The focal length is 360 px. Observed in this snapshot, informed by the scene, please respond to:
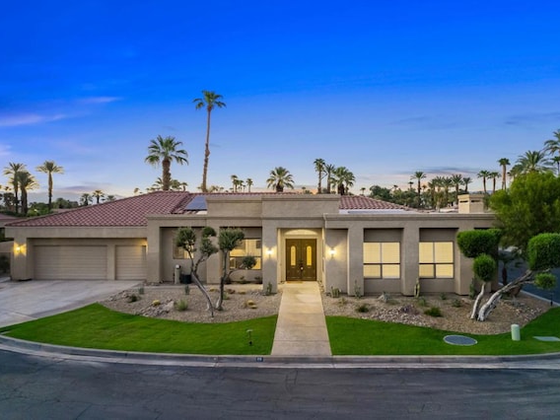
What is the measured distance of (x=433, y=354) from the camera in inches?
440

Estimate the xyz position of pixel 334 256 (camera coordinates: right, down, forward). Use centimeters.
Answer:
(302, 258, 1988)

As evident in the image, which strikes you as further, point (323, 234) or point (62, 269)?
point (62, 269)

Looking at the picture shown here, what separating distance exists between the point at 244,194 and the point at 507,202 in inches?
680

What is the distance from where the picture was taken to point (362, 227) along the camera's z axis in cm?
1945

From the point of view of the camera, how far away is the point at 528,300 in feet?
60.1

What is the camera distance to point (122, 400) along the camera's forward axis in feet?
28.6

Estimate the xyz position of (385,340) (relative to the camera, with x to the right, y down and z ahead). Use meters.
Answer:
(3.65, 4.54, 12.48)

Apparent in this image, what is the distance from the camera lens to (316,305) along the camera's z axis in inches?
688

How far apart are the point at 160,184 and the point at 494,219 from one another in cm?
6605

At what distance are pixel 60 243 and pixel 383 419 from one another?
2386 cm

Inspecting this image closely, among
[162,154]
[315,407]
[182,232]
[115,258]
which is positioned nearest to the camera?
[315,407]

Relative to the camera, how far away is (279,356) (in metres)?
11.3

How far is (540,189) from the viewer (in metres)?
16.8

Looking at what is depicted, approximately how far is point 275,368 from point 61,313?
1115cm

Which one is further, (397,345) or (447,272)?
(447,272)

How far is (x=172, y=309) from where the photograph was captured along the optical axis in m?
16.5

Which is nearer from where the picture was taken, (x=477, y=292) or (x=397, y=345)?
(x=397, y=345)

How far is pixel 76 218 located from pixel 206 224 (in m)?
9.88

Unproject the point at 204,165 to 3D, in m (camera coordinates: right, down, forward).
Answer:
(-9.46, -5.63, 45.81)

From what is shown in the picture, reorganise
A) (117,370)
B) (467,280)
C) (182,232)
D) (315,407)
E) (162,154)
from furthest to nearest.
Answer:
1. (162,154)
2. (467,280)
3. (182,232)
4. (117,370)
5. (315,407)

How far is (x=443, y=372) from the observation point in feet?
33.7

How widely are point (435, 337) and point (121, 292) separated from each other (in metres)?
16.1
